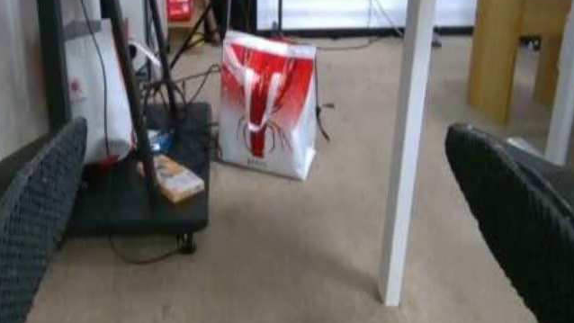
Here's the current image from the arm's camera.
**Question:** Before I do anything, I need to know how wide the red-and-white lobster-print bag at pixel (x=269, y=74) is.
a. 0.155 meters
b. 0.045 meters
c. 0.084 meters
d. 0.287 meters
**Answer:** d. 0.287 meters

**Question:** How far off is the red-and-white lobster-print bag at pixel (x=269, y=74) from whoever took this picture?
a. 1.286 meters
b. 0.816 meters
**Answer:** a. 1.286 meters

